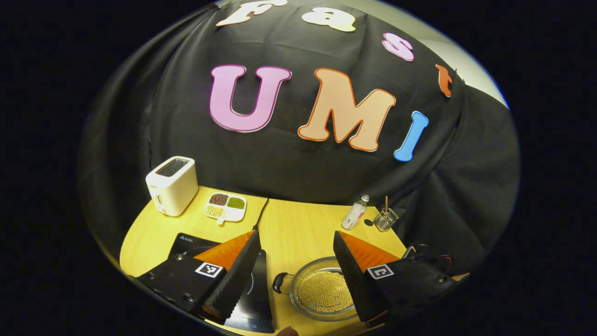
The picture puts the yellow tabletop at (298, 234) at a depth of 48.7 centimeters.
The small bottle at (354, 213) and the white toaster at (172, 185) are 65.4 centimeters apart.
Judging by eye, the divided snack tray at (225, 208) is 49.2 centimeters from the camera.
